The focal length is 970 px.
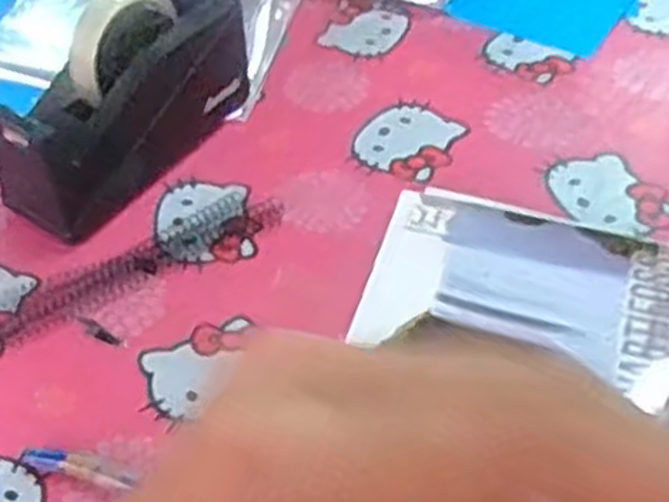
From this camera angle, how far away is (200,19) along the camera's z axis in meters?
0.692

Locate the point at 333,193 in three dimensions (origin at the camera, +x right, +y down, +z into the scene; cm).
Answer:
(-0.4, -4.1, 70.3)

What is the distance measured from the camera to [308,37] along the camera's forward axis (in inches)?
32.80

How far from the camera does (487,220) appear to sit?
0.641 metres

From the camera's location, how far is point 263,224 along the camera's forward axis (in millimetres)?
681

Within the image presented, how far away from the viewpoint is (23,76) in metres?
0.847

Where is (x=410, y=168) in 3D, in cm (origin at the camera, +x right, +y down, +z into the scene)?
(5.1, -5.9, 72.1)

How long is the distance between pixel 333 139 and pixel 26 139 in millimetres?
235

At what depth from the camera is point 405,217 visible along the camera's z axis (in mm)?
644

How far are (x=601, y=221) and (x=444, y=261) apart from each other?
0.135 m

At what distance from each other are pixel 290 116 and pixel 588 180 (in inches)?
8.93

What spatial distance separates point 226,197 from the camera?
69.4cm

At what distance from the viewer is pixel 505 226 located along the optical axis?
2.093 ft

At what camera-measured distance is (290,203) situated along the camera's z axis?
2.280ft

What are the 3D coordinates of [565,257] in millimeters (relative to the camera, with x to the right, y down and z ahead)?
(138, 4, 620)
